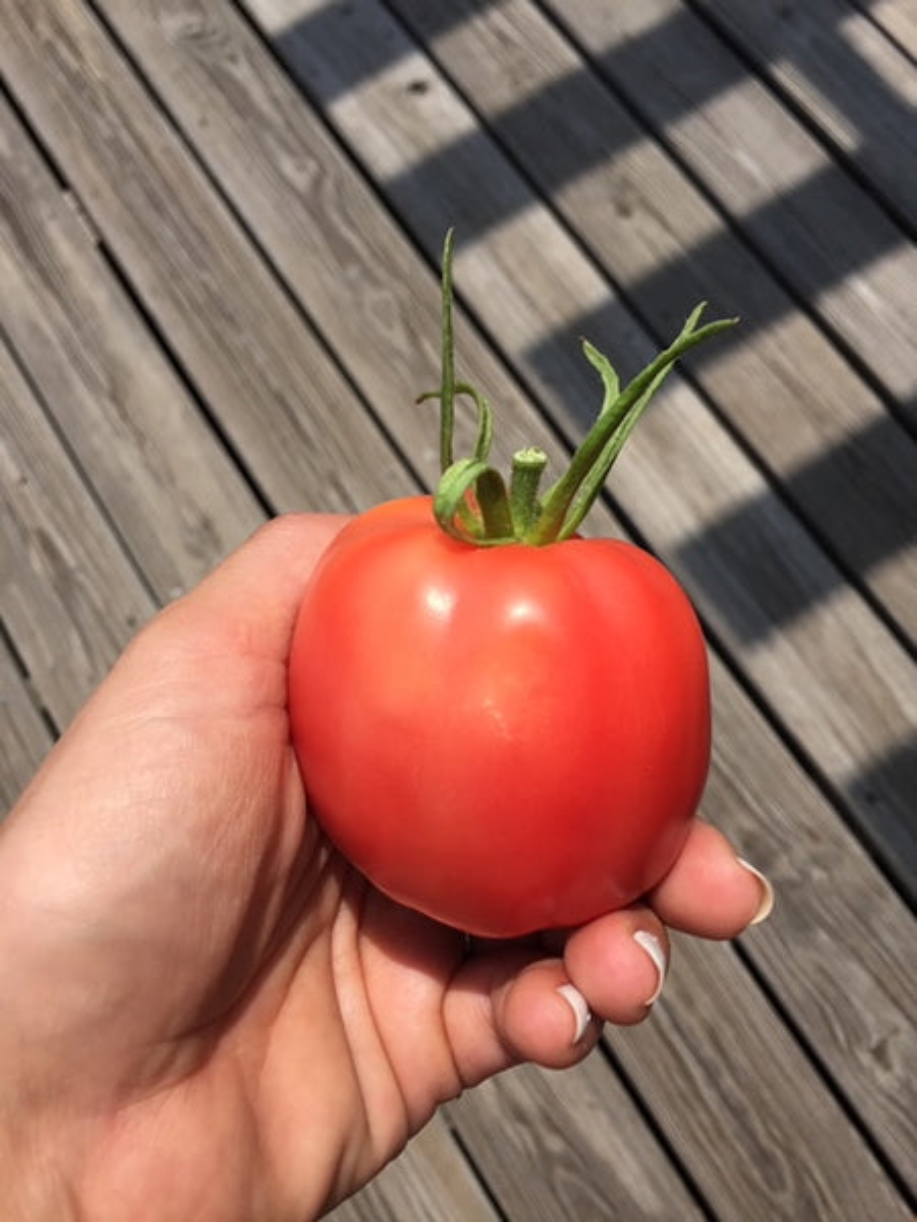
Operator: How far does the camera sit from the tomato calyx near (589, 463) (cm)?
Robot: 39.3 centimeters
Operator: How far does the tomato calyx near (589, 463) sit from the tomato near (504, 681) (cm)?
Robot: 4.1 centimeters
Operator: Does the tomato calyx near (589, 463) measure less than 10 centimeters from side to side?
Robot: Yes
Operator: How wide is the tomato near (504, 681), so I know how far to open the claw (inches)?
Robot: 2.9 inches
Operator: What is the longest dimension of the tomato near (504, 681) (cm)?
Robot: 12.3 centimeters
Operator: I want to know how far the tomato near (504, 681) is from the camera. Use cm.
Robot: 39.2 centimeters
